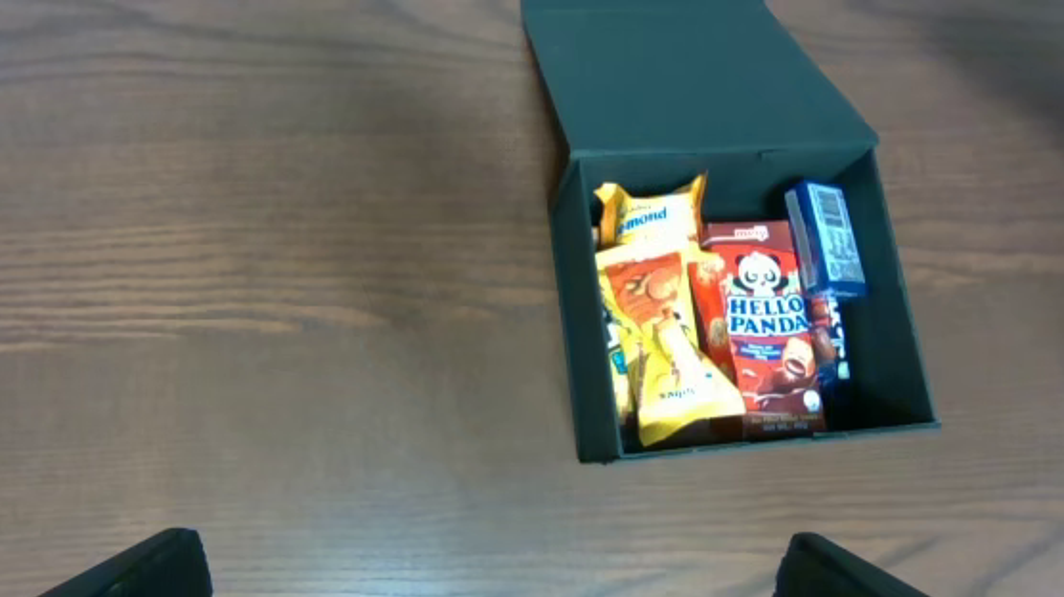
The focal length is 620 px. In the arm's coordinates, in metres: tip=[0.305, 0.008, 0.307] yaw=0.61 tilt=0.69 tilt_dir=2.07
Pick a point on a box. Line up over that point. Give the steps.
Box: pixel (687, 88)
Going straight down, the gripper lands at: (438, 505)
Offset right in the picture ≈ 0.158 m
Offset up in the picture ≈ 0.276 m
Picture right, in the arm's axes = (cos(yaw), sin(yaw)) = (cos(0.61), sin(0.61)) = (0.820, 0.573)
Picture up, in the arm's axes = (-sin(yaw), cos(yaw)) = (-0.573, 0.820)
Move = offset right × picture right + offset up × picture up = 0.158 × (0.820, 0.573) + 0.276 × (-0.573, 0.820) = (-0.029, 0.317) m
New position = tip + move = (0.305, 0.008) + (-0.029, 0.317) = (0.276, 0.325) m
Length of the move = √((-0.029)² + 0.317²) = 0.318 m
Already lined up (within 0.02 m)? 0.318 ≥ 0.02, so no
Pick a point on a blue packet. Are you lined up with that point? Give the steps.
Blue packet: pixel (833, 276)
Going straight down, the gripper lands at: (438, 505)
Offset right in the picture ≈ 0.242 m
Offset up in the picture ≈ 0.144 m
Picture right, in the arm's axes = (cos(yaw), sin(yaw)) = (cos(0.61), sin(0.61)) = (0.820, 0.573)
Picture up, in the arm's axes = (-sin(yaw), cos(yaw)) = (-0.573, 0.820)
Move = offset right × picture right + offset up × picture up = 0.242 × (0.820, 0.573) + 0.144 × (-0.573, 0.820) = (0.116, 0.257) m
New position = tip + move = (0.305, 0.008) + (0.116, 0.257) = (0.421, 0.265) m
Length of the move = √(0.116² + 0.257²) = 0.282 m
Lined up (within 0.02 m)? 0.282 ≥ 0.02, so no
